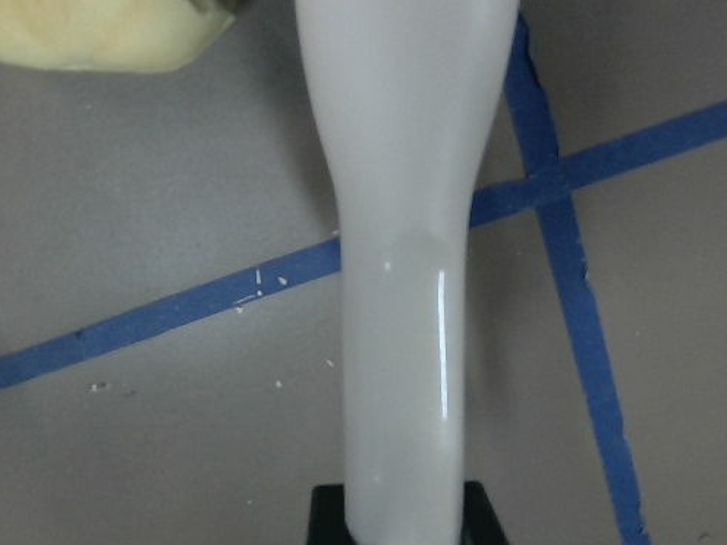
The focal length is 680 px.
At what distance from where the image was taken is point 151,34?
13.6 cm

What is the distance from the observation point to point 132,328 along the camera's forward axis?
7.75 inches

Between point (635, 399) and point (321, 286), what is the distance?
4.14 inches

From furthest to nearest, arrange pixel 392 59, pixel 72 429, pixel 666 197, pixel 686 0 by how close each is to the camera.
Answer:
pixel 72 429 > pixel 666 197 > pixel 686 0 > pixel 392 59

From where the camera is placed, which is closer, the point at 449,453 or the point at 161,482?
the point at 449,453

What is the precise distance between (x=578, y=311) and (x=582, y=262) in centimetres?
1.5

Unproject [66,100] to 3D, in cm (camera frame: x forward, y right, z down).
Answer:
(17.0, -7.5, -4.3)

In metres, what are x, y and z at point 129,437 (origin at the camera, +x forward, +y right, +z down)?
(0.213, -0.074, 0.052)

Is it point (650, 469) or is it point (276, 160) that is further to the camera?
point (650, 469)

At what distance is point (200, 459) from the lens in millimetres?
217

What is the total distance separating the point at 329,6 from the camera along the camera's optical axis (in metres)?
0.116

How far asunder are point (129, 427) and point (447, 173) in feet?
0.463

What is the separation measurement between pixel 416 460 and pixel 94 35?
0.105m

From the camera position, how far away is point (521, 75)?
0.565 ft

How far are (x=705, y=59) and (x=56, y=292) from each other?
184 mm

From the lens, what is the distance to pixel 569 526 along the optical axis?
0.235 metres

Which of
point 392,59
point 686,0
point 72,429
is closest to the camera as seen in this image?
point 392,59

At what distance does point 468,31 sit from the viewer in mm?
116

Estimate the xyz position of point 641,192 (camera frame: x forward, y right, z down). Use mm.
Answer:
(186, 75, -22)

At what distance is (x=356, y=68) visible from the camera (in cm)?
11.7

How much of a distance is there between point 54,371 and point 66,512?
0.056 meters

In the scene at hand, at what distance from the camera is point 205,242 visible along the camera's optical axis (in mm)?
187
